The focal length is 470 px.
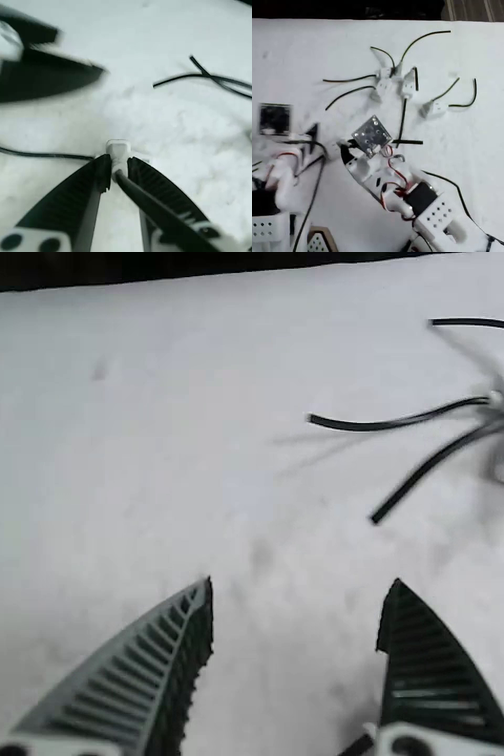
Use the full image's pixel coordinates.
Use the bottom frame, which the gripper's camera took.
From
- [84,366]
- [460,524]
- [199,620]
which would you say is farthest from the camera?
[84,366]

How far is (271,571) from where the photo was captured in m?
0.256

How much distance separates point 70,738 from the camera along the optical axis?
0.243ft

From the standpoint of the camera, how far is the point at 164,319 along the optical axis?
390mm

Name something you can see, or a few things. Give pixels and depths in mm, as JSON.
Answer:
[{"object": "worktop", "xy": [113, 440], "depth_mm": 323}]

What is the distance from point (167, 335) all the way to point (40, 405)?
0.112 m

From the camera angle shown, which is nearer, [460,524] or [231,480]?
[460,524]

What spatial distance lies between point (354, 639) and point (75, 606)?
14.8cm

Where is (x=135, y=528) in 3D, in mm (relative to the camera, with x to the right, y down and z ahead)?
(-69, 15, 281)

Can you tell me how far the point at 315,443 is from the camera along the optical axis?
0.301m

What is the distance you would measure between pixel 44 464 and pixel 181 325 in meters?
0.159

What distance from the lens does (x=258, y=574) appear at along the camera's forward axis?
25.6cm

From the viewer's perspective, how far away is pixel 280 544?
26.4 cm

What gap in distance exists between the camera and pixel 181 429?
32.1 centimetres

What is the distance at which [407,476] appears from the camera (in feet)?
0.915

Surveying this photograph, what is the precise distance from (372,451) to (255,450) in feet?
0.237

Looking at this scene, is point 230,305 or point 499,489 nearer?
point 499,489

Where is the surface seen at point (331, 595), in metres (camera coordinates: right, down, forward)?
(0.041, 0.047, 0.244)
